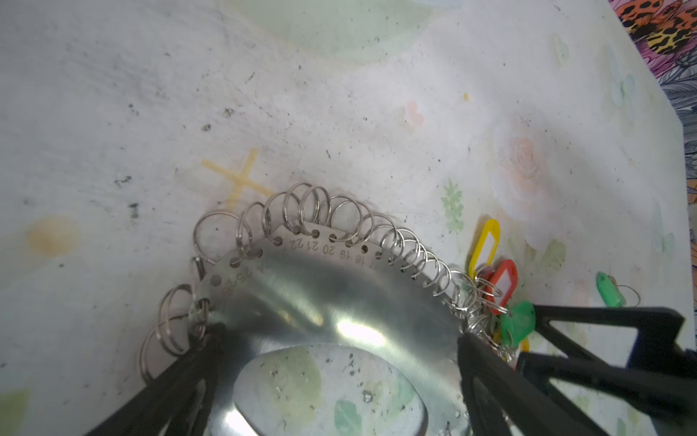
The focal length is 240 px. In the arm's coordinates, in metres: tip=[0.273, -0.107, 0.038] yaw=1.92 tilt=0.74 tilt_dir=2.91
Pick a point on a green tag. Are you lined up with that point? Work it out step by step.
Green tag: pixel (611, 294)
Spot straight below the gripper: (314, 331)
Gap right in the picture: about 0.347 m
Gap up in the picture: about -0.014 m (measured in the arm's xy plane; from this camera angle, the point appears above the landing spot)
Picture right, in the arm's axes = (cos(yaw), sin(yaw)) = (cos(1.92), sin(1.92)) = (-0.342, 0.940)
Picture up, in the arm's axes = (-sin(yaw), cos(yaw)) = (-0.940, -0.342)
Move = gap right * picture right + gap up * picture up = 0.347 * (-0.342, 0.940) + (-0.014) * (-0.940, -0.342) = (-0.106, 0.331) m
Goal = tip + move = (0.273, -0.107) + (-0.106, 0.331) = (0.167, 0.224) m
Length of the move = sqrt((-0.106)^2 + 0.331^2) = 0.348 m
Lined up (within 0.02 m)? 0.348 >= 0.02, so no
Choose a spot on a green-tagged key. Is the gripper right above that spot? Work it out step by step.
Green-tagged key: pixel (516, 323)
Spot straight below the gripper: (314, 331)
Gap right in the picture: about 0.158 m
Gap up in the picture: about -0.016 m (measured in the arm's xy plane; from this camera angle, the point appears above the landing spot)
Picture right, in the arm's axes = (cos(yaw), sin(yaw)) = (cos(1.92), sin(1.92)) = (-0.342, 0.940)
Picture up, in the arm's axes = (-sin(yaw), cos(yaw)) = (-0.940, -0.342)
Move = gap right * picture right + gap up * picture up = 0.158 * (-0.342, 0.940) + (-0.016) * (-0.940, -0.342) = (-0.039, 0.154) m
Goal = tip + move = (0.273, -0.107) + (-0.039, 0.154) = (0.234, 0.047) m
Length of the move = sqrt((-0.039)^2 + 0.154^2) = 0.159 m
Lined up (within 0.02 m)? 0.159 >= 0.02, so no
